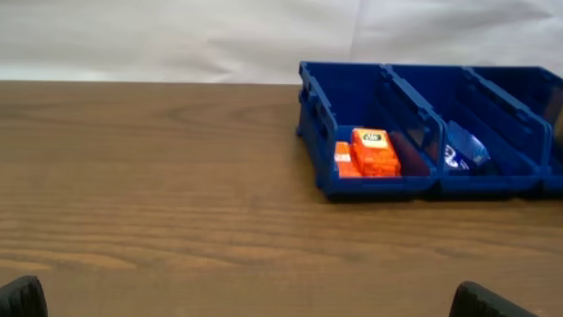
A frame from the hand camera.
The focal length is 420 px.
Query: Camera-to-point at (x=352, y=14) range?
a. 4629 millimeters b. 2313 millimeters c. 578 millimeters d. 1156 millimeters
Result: c
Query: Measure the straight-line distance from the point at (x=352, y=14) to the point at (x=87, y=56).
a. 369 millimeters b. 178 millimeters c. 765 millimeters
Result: a
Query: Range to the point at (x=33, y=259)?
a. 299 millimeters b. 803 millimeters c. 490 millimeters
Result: a
